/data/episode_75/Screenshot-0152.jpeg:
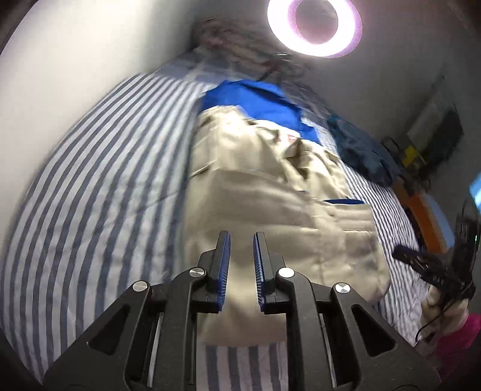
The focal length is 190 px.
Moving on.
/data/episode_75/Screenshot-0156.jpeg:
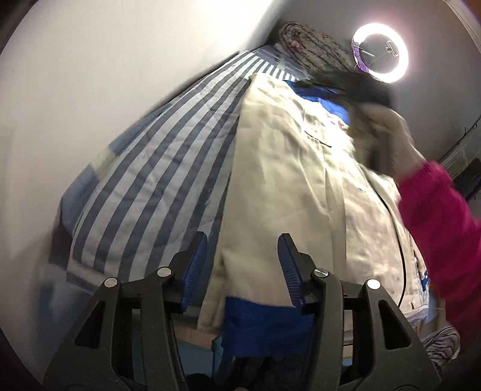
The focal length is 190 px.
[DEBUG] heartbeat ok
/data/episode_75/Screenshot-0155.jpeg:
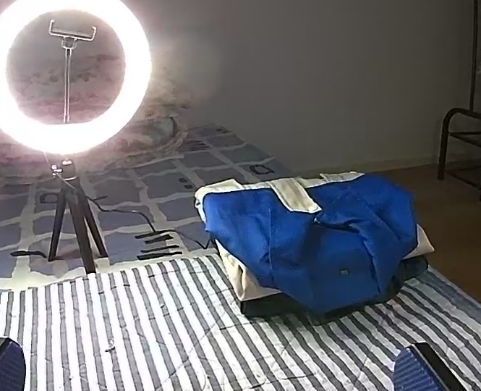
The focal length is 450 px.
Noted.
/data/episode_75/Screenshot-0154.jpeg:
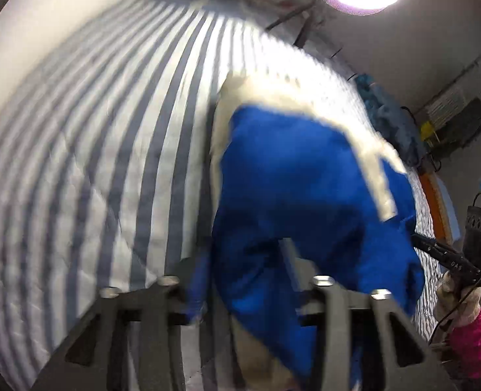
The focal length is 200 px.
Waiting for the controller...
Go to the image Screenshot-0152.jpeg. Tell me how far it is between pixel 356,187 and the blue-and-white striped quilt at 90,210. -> 54.0 cm
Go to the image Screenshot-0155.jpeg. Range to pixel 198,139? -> 160.7 cm
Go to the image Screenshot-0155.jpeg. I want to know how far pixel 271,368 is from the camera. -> 49.9 cm
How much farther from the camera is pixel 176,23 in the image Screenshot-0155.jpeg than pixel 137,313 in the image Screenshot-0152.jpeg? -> 153.6 cm
